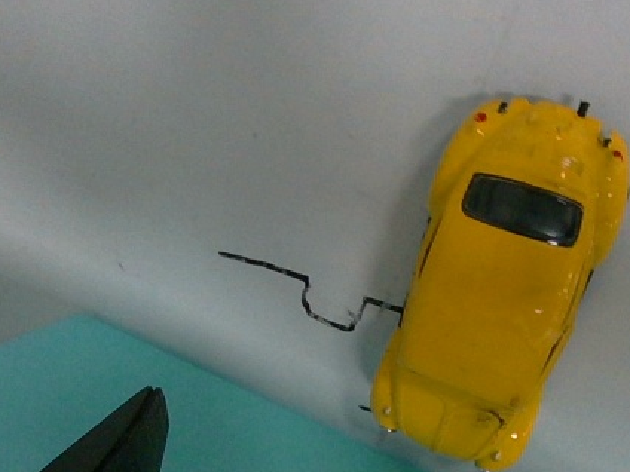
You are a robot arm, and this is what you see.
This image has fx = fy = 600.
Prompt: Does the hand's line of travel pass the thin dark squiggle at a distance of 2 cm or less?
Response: Nope.

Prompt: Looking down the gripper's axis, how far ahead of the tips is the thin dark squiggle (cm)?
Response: Around 8.6 cm.

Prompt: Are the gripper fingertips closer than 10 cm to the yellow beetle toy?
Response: Yep.

